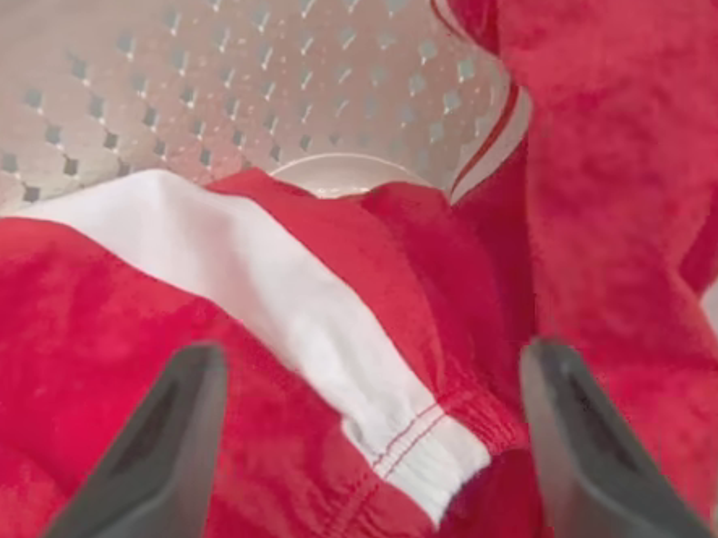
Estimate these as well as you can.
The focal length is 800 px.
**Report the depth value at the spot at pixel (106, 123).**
Approximately 0.219 m

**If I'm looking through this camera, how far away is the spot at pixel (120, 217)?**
Approximately 0.199 m

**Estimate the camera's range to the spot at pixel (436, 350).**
Approximately 0.172 m

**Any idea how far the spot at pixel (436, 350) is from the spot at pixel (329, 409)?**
Approximately 0.027 m

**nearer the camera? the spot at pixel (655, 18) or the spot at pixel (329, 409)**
The spot at pixel (655, 18)

